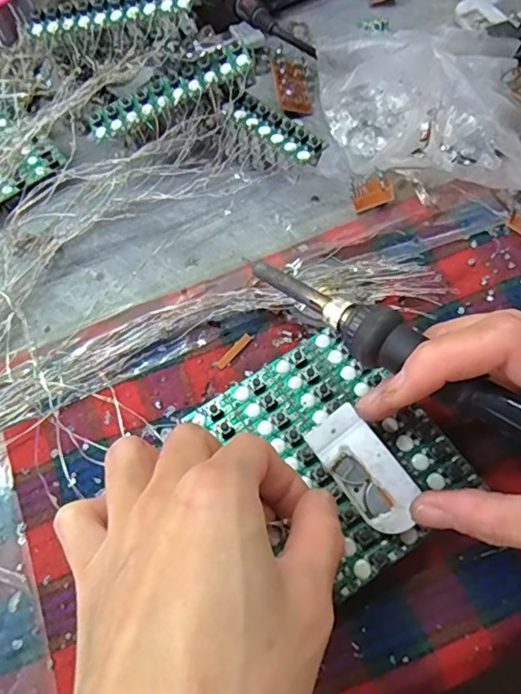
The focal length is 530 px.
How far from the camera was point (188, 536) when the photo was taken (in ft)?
0.44

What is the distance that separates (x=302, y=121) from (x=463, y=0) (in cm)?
14.9

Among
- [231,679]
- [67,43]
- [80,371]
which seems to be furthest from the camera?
[67,43]

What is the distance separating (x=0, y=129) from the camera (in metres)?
0.32

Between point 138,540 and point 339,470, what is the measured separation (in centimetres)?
9.2

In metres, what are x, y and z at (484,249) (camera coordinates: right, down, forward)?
(0.115, -0.050, 0.271)

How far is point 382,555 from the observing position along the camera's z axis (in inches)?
7.85

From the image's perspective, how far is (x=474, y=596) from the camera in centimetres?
20.1

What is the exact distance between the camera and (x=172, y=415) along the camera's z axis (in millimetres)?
245

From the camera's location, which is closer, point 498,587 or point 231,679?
point 231,679

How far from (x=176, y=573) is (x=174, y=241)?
0.20m

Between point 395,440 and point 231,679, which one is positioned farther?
point 395,440

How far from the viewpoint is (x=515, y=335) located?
0.16 metres

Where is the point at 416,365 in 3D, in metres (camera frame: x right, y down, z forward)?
(0.051, 0.006, 0.171)

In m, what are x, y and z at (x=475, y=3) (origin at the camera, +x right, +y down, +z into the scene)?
(0.145, -0.232, 0.354)

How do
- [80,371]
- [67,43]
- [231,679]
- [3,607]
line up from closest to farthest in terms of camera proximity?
[231,679]
[3,607]
[80,371]
[67,43]

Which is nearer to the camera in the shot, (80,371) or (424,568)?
(424,568)

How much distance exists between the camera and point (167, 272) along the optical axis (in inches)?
11.15

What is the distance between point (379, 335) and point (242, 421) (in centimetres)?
7.2

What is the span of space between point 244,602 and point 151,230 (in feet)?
0.73

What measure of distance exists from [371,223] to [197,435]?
158mm

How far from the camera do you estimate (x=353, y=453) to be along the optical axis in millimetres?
206

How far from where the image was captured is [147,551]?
0.455ft
